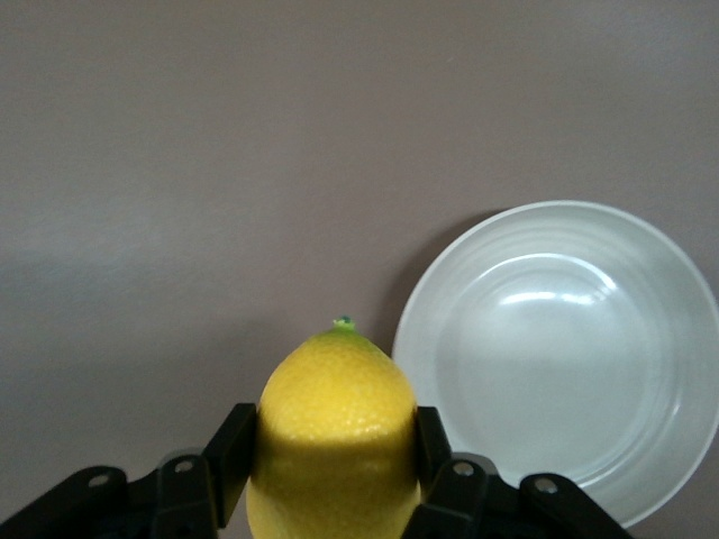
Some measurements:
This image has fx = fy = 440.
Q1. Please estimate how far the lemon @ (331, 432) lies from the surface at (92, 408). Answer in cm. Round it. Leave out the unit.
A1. 20

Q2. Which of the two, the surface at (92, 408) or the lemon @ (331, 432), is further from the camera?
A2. surface at (92, 408)

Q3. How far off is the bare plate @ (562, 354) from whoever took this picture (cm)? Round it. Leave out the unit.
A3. 27

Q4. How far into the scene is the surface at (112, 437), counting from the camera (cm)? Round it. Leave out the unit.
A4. 26

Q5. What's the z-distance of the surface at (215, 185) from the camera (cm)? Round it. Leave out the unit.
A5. 26

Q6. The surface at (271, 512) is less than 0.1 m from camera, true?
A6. no

